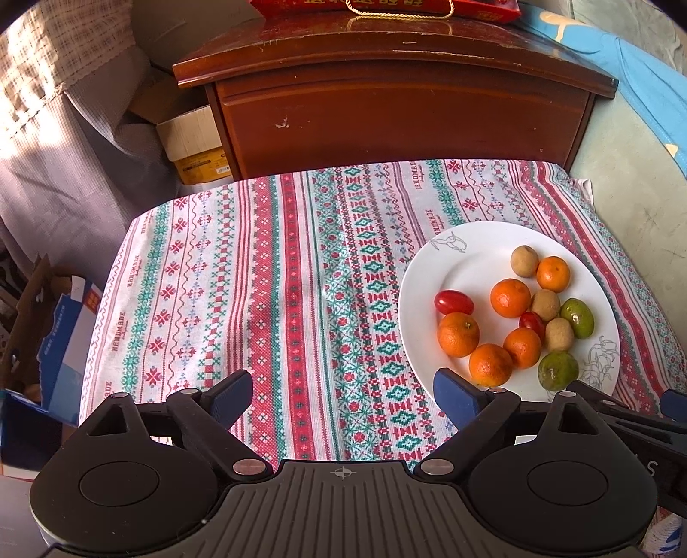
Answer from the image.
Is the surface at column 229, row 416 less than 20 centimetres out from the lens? Yes
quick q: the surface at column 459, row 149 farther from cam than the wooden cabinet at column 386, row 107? Yes
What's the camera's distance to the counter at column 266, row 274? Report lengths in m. 0.274 metres
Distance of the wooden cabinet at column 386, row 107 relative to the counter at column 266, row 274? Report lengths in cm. 20.6 centimetres
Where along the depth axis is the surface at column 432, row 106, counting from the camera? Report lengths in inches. 11.1 inches
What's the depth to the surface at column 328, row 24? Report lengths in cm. 24.4 centimetres
